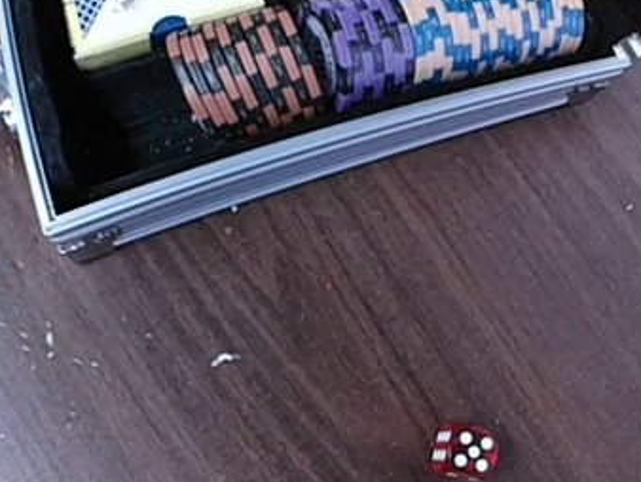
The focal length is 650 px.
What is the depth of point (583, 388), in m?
0.22
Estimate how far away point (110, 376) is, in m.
0.18
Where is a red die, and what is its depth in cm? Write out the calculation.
Pixel: (463, 446)
Edges: (432, 445), (498, 458)
Apparent span = sqrt((498 - 432)^2 + (458 - 445)^2) = 67 px
Actual span ≈ 2.1 cm
Distance = focal length * actual span / apparent span = 650 * 2.1 / 67 = 20.4 cm
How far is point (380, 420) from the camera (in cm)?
19.8
